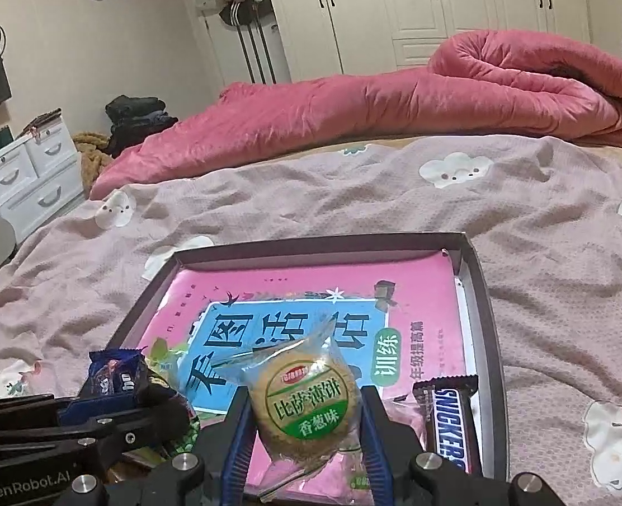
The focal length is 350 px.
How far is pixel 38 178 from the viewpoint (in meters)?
1.154

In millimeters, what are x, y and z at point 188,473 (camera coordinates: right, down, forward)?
(-29, 51, 65)

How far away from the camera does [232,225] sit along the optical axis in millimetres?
413

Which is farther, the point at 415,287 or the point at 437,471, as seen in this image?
the point at 415,287

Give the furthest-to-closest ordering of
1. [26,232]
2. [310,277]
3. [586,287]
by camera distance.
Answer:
[26,232], [310,277], [586,287]

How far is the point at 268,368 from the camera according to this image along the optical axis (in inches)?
4.24

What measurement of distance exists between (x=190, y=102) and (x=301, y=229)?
9.801 ft

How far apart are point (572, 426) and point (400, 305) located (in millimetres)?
161

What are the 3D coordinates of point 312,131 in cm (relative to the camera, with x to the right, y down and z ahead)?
(0.4, -24.7, 66.4)

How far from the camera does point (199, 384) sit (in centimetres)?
24.0

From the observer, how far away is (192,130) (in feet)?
2.650

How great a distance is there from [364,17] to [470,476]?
2646 millimetres

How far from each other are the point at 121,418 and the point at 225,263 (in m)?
0.239

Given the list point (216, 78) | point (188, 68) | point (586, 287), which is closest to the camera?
point (586, 287)

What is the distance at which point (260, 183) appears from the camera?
502mm

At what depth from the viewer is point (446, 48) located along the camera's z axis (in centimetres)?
76.6

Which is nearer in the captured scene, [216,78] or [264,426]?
[264,426]

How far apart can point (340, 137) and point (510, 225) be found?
1.520ft

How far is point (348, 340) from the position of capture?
0.811 feet

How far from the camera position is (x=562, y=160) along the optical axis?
0.389m

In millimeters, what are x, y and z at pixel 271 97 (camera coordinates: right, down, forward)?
(-103, -418, 845)

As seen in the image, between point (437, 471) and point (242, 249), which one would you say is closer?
point (437, 471)

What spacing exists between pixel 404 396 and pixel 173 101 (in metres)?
3.011
